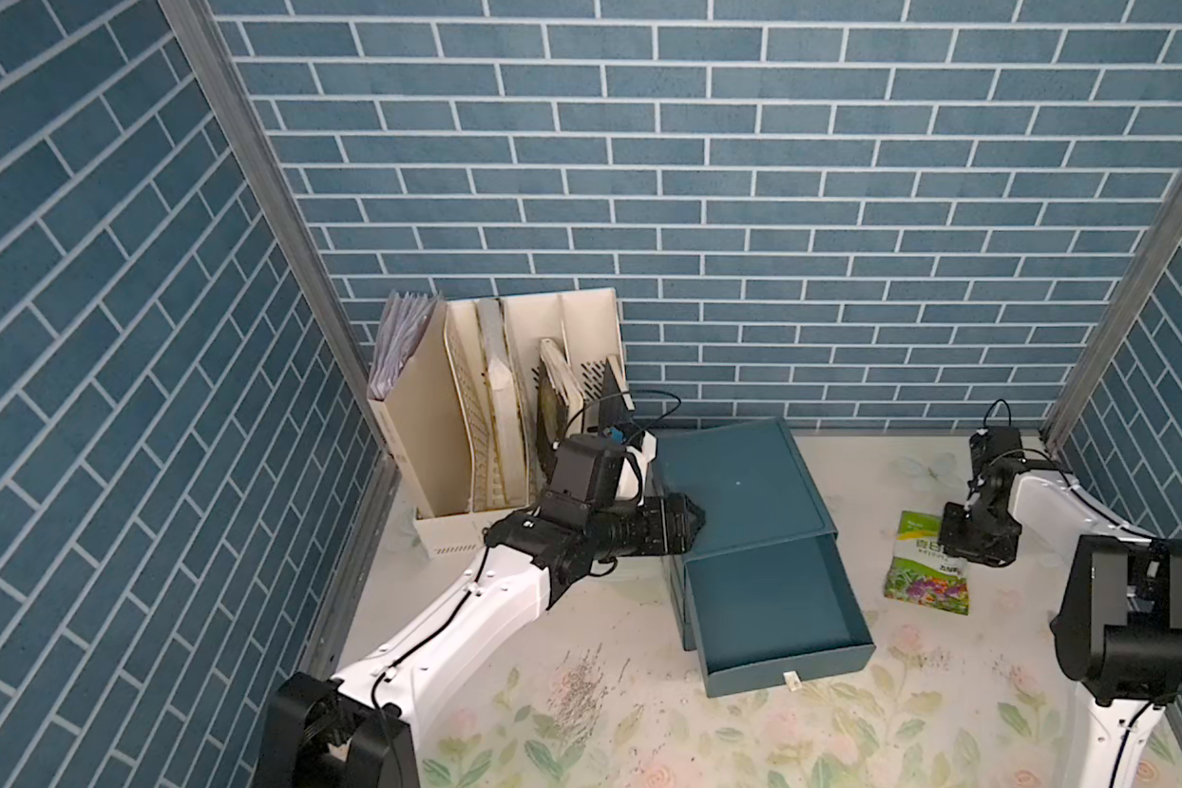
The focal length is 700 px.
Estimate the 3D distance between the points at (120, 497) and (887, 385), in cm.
104.5
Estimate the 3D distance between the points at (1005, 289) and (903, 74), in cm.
37.0
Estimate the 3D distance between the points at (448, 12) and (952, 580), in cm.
96.7
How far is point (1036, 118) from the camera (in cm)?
86.7
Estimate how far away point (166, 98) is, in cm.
75.6
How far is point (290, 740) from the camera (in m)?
0.441
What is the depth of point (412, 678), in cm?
47.1
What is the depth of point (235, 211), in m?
0.871
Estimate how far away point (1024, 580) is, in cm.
104.6
